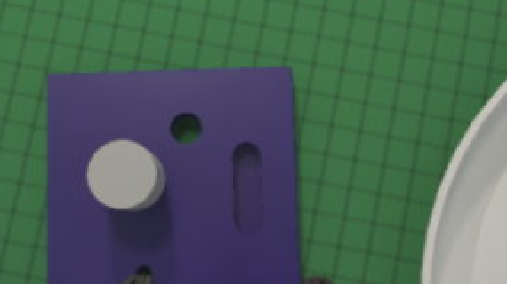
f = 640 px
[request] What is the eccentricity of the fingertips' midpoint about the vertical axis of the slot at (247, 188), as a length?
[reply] 1.2 in
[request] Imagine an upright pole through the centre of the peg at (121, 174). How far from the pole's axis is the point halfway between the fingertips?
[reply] 1.9 in
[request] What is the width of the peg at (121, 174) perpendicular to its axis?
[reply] 0.9 in
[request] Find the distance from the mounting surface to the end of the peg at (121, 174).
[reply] 0.9 in
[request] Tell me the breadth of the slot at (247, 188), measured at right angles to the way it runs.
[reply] 0.4 in
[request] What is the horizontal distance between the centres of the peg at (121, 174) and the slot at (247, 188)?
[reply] 1.6 in
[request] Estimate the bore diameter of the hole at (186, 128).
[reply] 0.5 in
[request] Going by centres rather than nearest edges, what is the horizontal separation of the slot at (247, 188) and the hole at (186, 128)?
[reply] 1.2 in
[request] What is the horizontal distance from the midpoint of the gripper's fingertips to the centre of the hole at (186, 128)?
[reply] 2.1 in
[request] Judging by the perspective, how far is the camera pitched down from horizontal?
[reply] 82 degrees
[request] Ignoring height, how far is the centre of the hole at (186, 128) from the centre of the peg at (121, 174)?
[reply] 1.0 in
